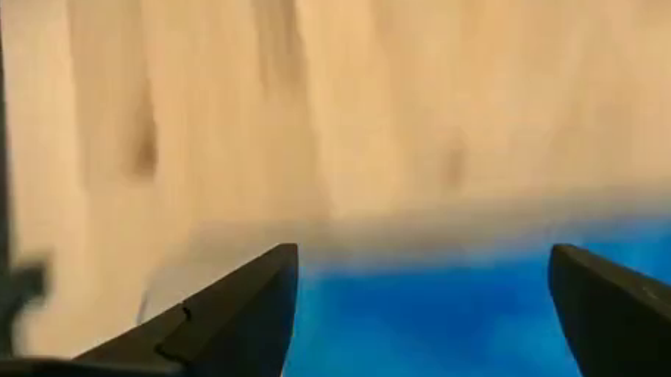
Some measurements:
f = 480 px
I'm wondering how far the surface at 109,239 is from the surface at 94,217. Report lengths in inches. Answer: 0.6 in or so.
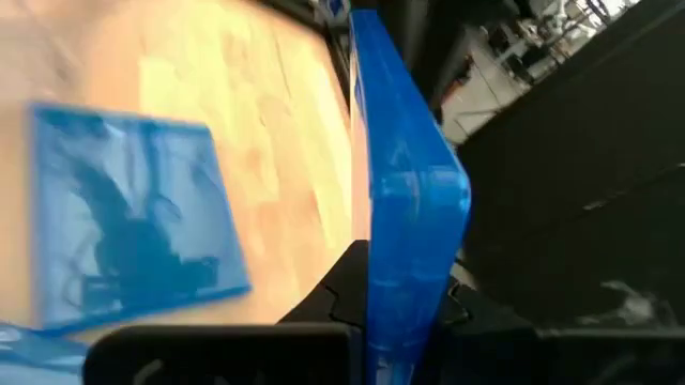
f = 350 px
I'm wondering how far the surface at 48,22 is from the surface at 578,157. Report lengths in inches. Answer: 79.9 in or so.
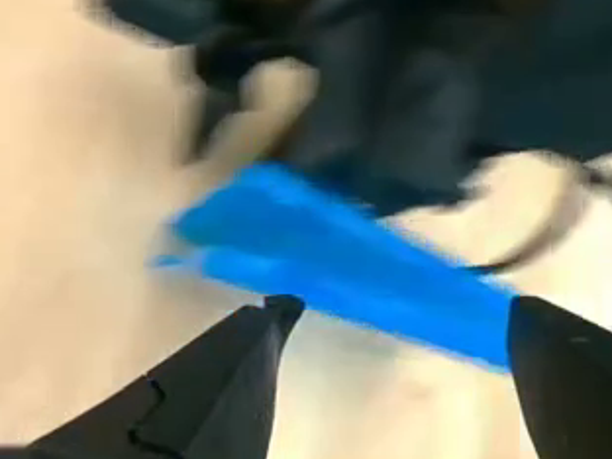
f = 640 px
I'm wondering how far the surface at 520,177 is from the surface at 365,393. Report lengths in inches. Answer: 6.1 in or so.
